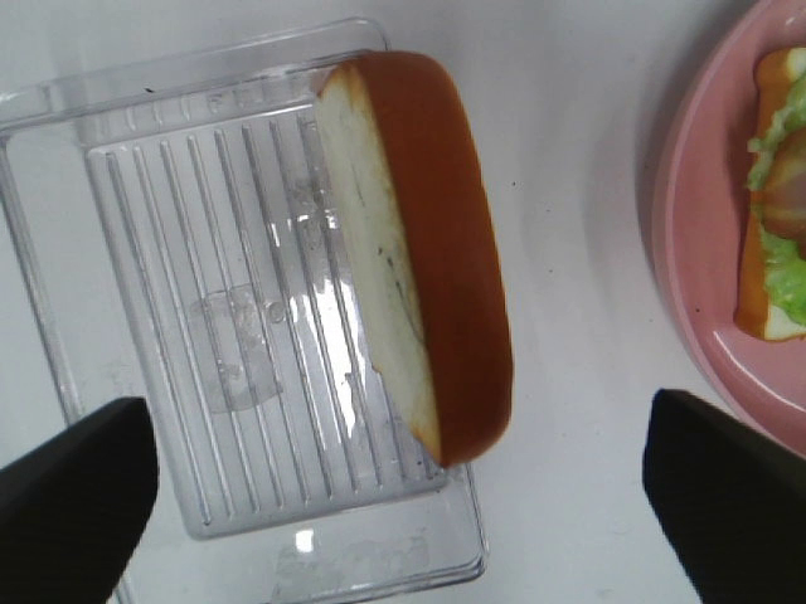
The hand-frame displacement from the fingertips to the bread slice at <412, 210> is 0.3 cm right, 4.2 cm up and 1.5 cm forward.
